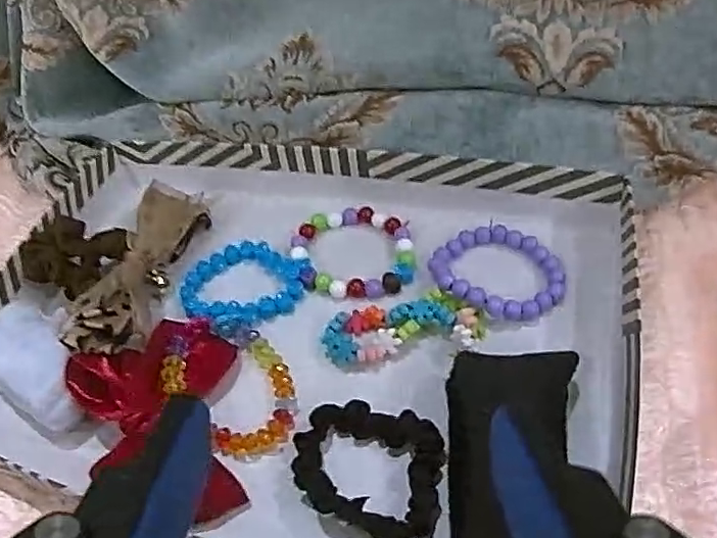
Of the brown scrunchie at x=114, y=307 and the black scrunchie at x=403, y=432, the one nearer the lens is the black scrunchie.
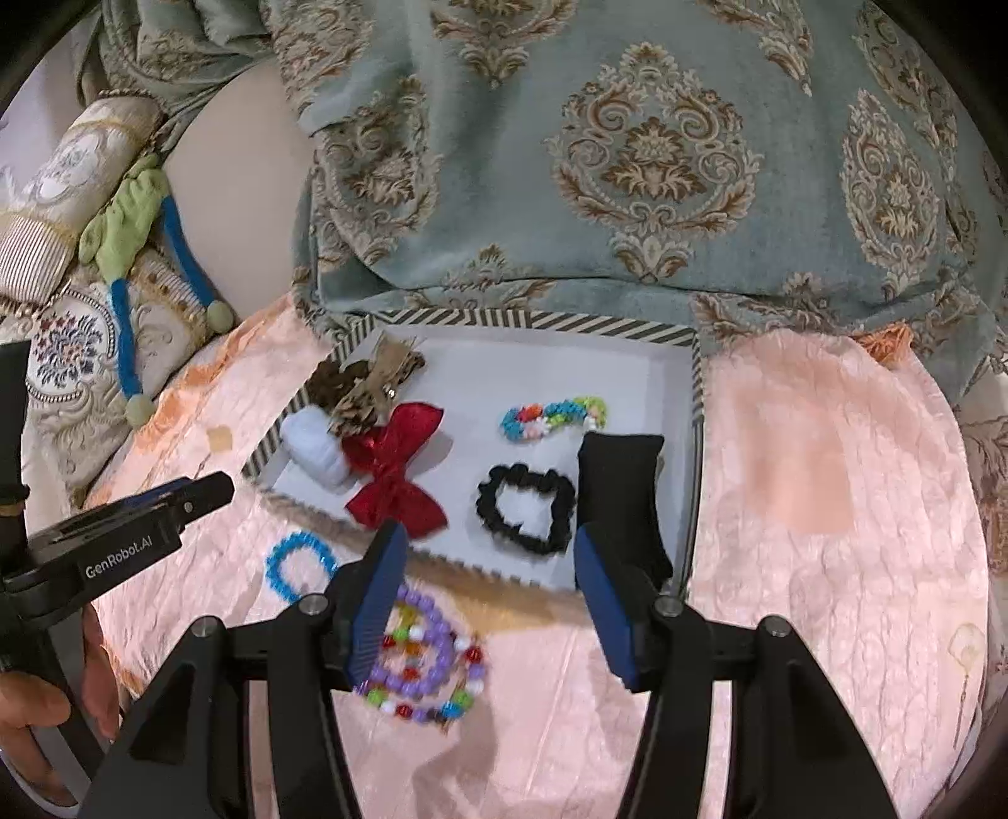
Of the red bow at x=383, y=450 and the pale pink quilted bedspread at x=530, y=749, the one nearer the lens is the pale pink quilted bedspread.
